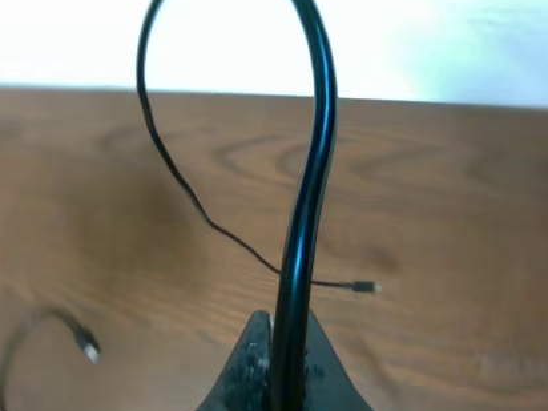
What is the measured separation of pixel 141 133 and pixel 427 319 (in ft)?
1.573

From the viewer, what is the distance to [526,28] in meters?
0.420

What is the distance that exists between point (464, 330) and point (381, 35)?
1.084ft

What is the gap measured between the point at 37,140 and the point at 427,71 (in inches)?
24.09

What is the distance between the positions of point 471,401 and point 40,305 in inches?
21.58

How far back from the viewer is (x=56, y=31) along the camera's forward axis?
0.579 m

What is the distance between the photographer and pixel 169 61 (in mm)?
592

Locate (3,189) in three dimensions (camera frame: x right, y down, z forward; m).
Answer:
(-0.438, -0.026, 0.690)

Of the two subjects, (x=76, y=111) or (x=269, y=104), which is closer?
(x=269, y=104)

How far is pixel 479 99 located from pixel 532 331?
0.276 metres

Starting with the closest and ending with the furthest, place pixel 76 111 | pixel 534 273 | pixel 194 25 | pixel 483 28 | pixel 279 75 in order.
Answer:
pixel 483 28
pixel 534 273
pixel 194 25
pixel 279 75
pixel 76 111

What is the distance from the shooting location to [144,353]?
535 mm

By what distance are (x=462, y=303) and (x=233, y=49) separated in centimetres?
40.4

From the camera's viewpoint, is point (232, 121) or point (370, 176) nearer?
point (370, 176)

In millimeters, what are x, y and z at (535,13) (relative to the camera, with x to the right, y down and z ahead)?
(247, -181, 402)

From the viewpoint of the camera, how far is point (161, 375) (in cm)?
51.9

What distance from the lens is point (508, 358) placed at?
1.445ft

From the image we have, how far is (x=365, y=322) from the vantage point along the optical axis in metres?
0.486

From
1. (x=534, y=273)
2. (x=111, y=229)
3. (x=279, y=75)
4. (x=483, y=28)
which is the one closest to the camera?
(x=483, y=28)

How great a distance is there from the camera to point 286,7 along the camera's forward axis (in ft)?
1.499

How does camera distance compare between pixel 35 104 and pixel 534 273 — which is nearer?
pixel 534 273

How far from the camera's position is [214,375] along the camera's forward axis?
0.504m

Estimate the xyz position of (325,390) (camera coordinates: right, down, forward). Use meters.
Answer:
(0.007, 0.027, 0.063)
